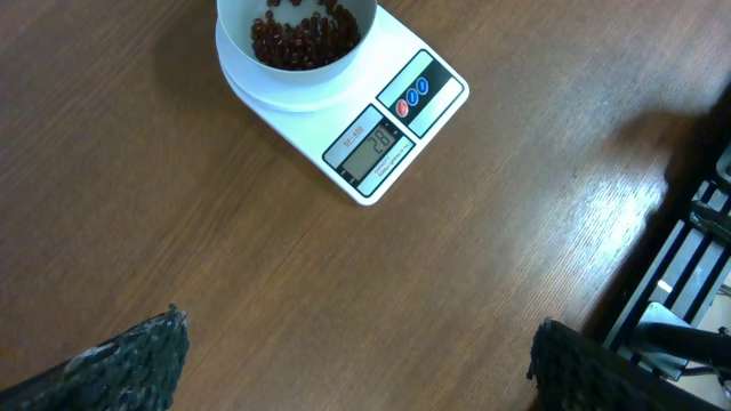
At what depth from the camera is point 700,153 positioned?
0.37 metres

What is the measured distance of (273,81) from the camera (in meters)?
0.31

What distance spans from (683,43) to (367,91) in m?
0.34

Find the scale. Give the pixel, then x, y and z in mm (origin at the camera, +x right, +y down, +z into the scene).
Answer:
(377,136), at (10, -63, 332)

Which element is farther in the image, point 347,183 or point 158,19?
point 158,19

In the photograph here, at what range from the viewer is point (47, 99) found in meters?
0.34

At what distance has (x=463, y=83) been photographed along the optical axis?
347 millimetres

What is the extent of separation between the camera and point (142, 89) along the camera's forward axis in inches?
13.80

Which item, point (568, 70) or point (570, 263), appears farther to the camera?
point (568, 70)

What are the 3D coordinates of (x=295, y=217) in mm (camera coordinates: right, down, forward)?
(-64, 10, 337)

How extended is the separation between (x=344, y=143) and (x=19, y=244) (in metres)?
0.30

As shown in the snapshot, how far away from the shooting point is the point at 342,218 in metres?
0.34

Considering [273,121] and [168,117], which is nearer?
[273,121]

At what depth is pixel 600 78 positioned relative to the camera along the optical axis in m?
0.37

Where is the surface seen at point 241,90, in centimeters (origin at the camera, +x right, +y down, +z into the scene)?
(-10.9, -10.1, 32.3)

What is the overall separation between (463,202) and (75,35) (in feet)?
1.33

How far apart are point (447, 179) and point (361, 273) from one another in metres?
0.12

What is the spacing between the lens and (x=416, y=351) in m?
0.32
